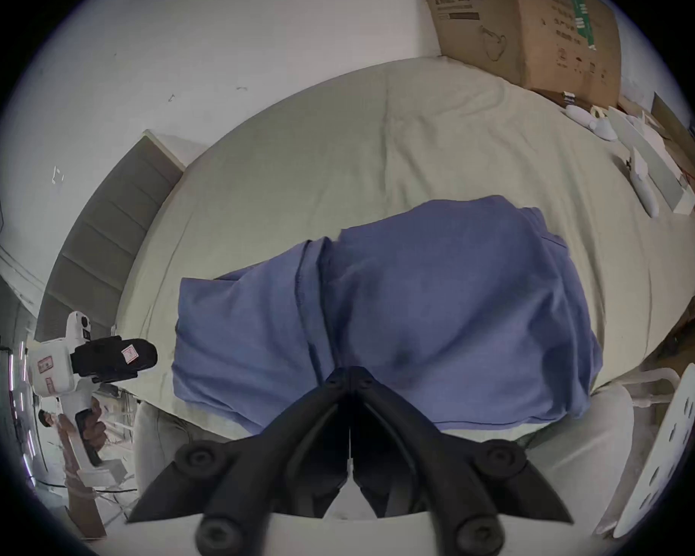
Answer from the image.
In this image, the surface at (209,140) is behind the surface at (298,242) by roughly 24 inches.
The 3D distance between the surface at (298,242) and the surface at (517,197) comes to 10 inches.
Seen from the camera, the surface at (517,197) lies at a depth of 7 inches.
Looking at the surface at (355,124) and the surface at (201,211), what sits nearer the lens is the surface at (355,124).
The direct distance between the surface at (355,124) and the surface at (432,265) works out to 14 inches.
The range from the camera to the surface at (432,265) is 6 inches.
